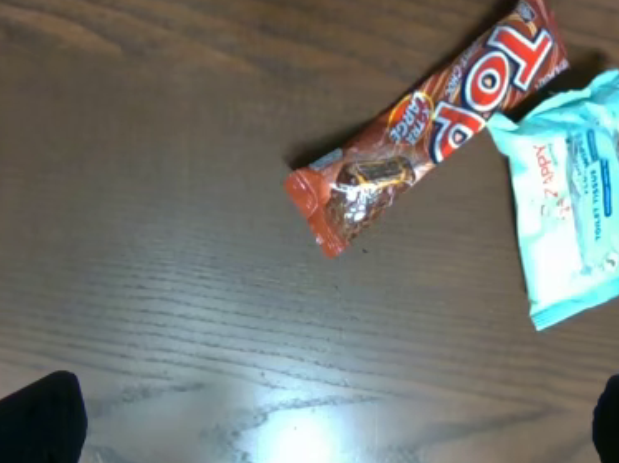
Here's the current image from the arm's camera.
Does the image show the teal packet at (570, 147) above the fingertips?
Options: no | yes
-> yes
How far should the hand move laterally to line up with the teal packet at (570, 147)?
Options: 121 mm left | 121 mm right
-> 121 mm right
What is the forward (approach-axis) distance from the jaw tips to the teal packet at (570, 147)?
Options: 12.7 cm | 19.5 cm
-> 19.5 cm
